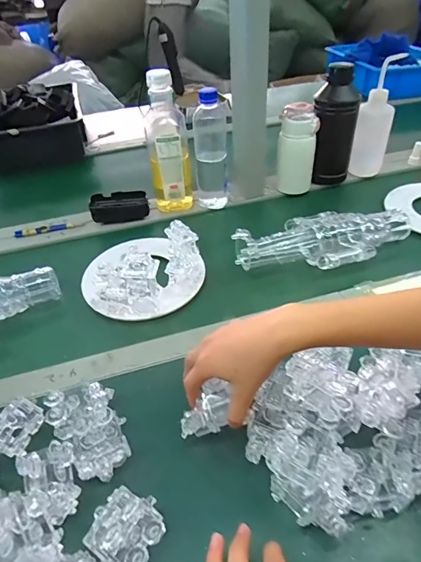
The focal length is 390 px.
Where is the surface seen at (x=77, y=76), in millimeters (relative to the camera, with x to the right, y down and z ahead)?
(-586, -898, 1718)

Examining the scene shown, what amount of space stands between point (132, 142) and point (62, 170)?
20.1 centimetres

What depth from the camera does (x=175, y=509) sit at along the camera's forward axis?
384 mm

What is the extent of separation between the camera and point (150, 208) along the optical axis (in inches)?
30.93

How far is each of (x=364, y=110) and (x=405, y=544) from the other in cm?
74.5

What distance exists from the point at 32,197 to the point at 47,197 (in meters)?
0.04

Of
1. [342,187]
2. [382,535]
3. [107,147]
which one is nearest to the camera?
[382,535]

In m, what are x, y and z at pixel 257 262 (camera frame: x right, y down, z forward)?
(0.073, -0.028, 0.606)

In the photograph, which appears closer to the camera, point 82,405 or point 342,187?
point 82,405

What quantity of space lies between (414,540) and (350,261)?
1.206ft

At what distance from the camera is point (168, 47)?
1.17 metres

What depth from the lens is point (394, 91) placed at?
1233 mm

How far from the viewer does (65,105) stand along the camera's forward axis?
3.297 feet

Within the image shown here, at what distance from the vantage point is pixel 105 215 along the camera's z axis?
2.425 ft

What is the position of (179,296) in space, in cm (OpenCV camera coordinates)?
(-4.6, 2.3, 58.7)

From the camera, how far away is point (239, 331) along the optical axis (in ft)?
1.16

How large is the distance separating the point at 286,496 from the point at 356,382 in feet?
0.42

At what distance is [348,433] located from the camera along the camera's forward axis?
41.7 centimetres

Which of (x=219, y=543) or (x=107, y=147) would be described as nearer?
(x=219, y=543)

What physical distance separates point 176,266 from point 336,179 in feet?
1.50

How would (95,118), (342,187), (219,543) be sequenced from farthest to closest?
(95,118) → (342,187) → (219,543)

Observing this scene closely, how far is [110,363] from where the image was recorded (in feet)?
1.66
